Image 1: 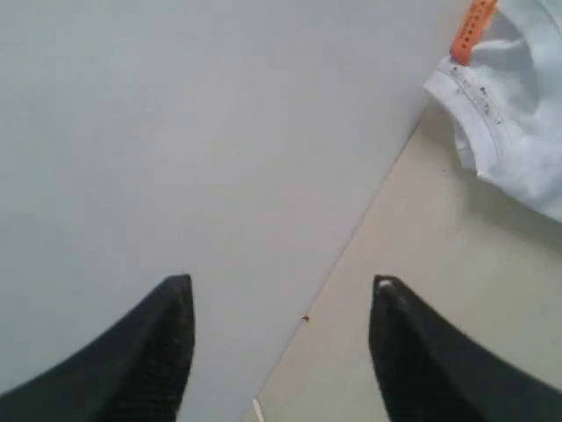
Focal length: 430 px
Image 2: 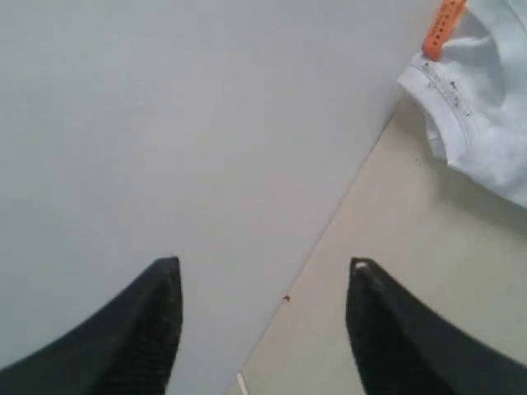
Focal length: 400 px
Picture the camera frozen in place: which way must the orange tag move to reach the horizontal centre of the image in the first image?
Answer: left
